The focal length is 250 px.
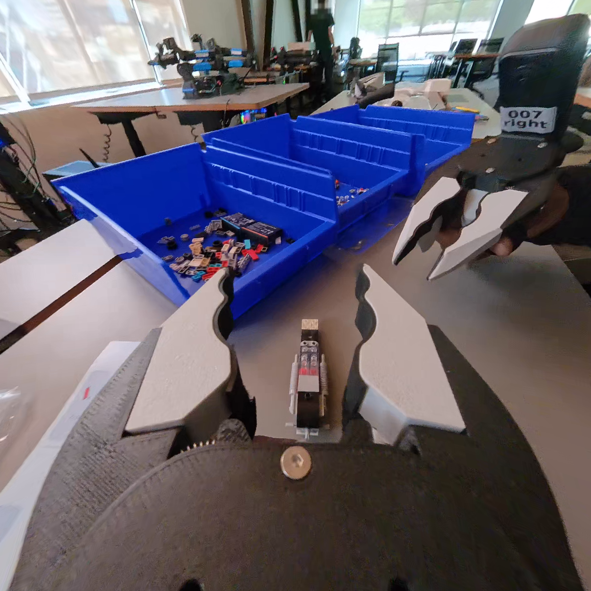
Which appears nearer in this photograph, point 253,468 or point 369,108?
point 253,468

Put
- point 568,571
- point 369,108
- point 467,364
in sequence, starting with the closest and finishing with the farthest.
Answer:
point 568,571, point 467,364, point 369,108

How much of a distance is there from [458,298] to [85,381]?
384 millimetres

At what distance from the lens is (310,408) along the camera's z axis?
179 millimetres

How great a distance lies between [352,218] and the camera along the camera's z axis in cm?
34.9

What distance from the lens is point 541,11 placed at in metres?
4.338

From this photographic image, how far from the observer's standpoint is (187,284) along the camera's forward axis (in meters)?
0.312

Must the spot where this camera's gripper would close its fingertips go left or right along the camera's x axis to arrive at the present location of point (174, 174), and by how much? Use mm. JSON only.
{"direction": "left", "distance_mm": 199}

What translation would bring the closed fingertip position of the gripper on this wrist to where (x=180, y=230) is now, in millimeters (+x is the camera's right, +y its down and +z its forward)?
(-191, -91, 257)

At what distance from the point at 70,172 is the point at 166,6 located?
2955mm

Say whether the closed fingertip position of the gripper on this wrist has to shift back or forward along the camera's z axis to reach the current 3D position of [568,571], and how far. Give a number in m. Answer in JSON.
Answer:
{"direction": "back", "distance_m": 0.112}

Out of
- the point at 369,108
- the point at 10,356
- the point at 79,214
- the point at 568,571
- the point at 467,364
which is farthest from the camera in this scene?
the point at 369,108

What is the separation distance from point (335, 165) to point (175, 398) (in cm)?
53.5

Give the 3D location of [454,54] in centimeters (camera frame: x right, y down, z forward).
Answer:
(280.0, -423.7, 436.7)

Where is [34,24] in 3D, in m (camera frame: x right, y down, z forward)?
(-2.004, -2.080, 1.905)

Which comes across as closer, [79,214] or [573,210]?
[573,210]

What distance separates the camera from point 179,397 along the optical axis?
6.7cm

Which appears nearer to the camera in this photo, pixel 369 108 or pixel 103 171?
pixel 103 171

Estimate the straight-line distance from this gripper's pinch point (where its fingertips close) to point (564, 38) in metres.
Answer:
0.221

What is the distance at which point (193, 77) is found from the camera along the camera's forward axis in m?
1.793

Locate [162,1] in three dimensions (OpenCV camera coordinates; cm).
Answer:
(-150.8, -334.3, 282.1)

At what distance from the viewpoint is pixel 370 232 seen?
38.0 centimetres

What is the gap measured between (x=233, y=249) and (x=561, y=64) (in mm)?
338

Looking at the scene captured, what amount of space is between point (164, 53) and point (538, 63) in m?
2.429

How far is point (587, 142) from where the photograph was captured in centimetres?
259.1

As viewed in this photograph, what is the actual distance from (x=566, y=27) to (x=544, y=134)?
3.15 inches

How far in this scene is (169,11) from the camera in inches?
114.67
